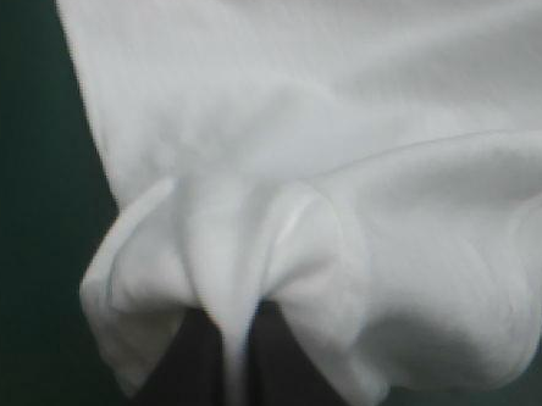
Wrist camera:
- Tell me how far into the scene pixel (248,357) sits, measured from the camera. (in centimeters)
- 10.1 centimeters
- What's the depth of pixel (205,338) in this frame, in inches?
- 3.9 inches
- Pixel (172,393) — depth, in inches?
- 3.3 inches
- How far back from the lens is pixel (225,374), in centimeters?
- 10.2 centimeters
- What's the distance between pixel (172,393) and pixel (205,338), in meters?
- 0.017 meters
